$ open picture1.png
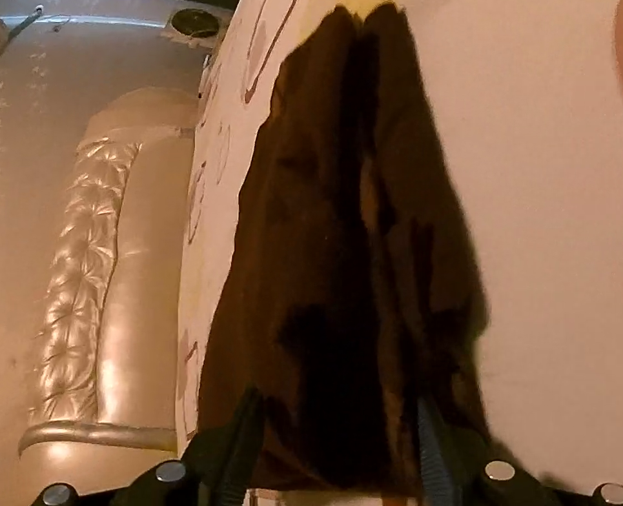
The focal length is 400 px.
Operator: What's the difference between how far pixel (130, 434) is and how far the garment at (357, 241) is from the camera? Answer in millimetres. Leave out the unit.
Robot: 843
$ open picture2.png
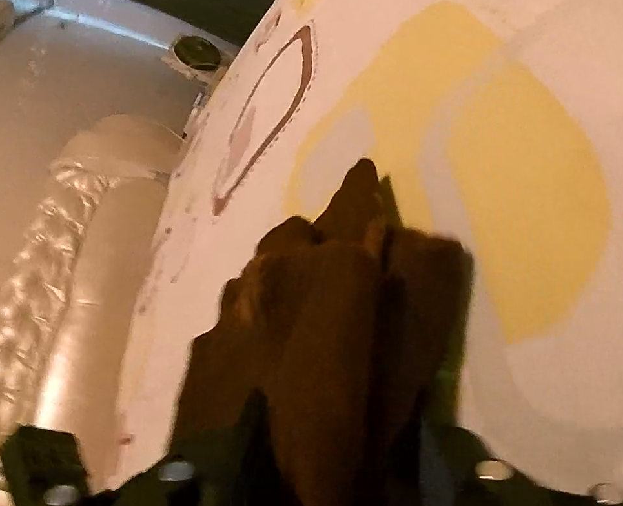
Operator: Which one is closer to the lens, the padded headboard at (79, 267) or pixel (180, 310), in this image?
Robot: pixel (180, 310)
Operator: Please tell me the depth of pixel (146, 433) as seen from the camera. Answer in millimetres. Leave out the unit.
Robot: 535
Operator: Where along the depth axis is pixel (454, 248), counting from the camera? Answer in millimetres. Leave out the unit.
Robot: 121
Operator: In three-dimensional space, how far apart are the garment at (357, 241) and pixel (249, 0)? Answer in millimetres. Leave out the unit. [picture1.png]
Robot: 1095
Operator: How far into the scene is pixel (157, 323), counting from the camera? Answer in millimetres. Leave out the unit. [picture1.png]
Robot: 1210
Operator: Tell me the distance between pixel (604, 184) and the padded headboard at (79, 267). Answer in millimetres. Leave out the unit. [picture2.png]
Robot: 1482
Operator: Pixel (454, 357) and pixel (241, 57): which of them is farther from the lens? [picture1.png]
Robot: pixel (241, 57)
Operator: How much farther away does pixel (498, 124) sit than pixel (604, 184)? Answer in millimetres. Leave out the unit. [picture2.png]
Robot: 42
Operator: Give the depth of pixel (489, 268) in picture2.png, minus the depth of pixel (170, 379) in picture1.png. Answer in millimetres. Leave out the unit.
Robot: -1012
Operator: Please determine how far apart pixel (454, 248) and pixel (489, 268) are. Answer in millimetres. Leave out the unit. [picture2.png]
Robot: 15
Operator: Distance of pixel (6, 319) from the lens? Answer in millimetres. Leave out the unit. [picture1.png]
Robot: 1319
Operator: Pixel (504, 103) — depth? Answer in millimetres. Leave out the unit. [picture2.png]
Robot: 124
